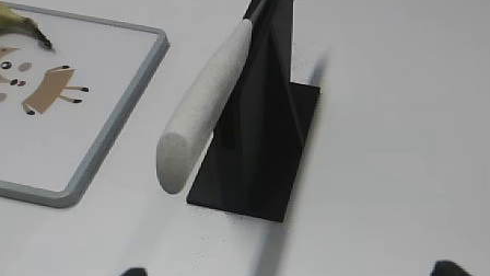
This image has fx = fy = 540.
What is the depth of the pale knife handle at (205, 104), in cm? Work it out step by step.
True size ≈ 2.0 cm
Opposite edges: (185, 94), (220, 112)
Size in the image = √((220 − 185)² + (112 − 94)²) = 39 px
Depth = focal length × true size ÷ size in the image = 540 × 2.0 ÷ 39 = 27.7 cm
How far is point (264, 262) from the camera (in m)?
0.392
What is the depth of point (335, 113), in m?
0.489
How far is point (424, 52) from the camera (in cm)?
54.7
